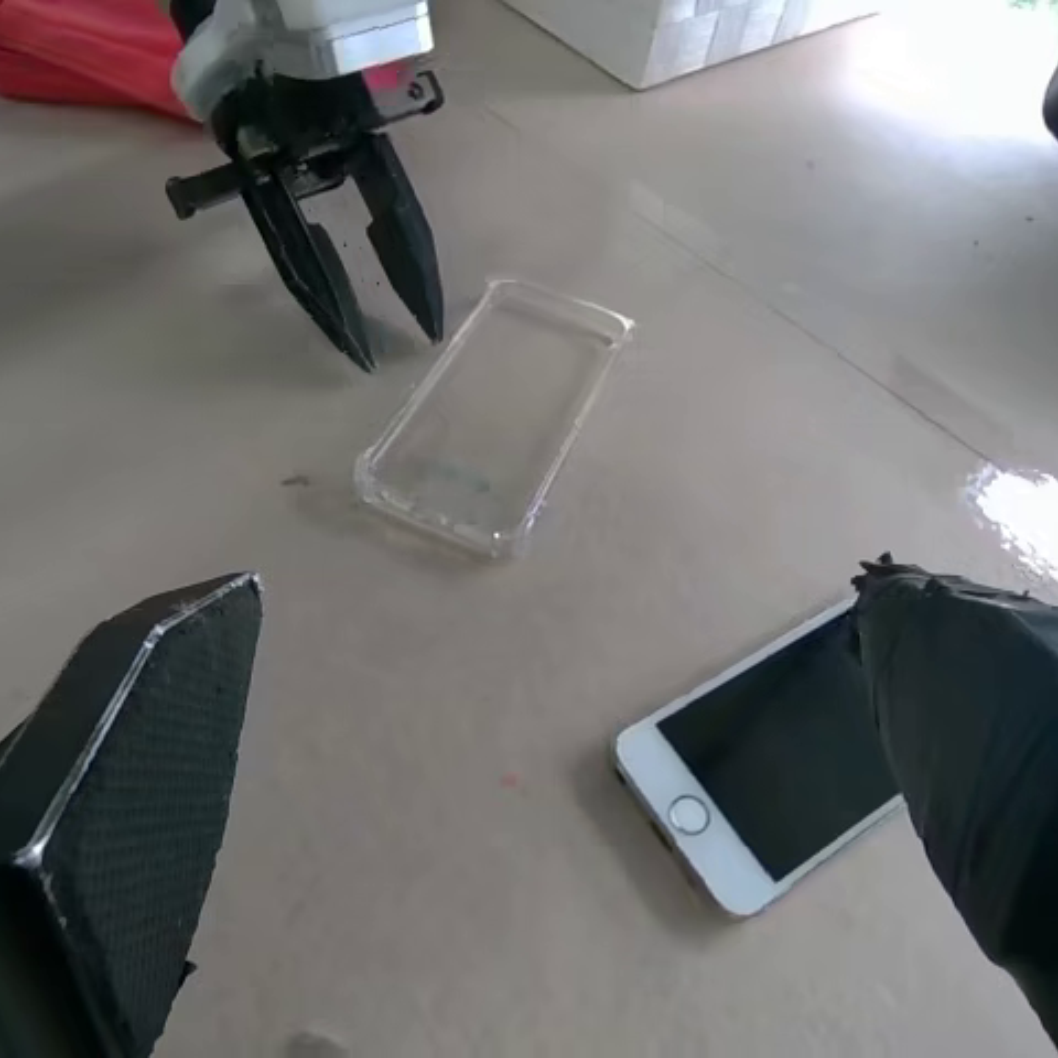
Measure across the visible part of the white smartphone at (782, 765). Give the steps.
Physical size ≈ 5.4 cm
Opposite edges: (726, 672), (835, 854)
Apparent size = sqrt((835 - 726)^2 + (854 - 672)^2) = 212 px
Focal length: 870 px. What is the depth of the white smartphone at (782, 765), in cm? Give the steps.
Depth = focal length * physical size / apparent size = 870 * 5.4 / 212 = 22.2 cm
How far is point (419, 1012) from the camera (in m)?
0.198
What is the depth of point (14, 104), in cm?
40.9
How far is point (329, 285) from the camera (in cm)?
30.4
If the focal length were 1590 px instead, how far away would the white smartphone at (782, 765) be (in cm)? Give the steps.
Depth = focal length * physical size / apparent size = 1590 * 5.4 / 212 = 40.5 cm
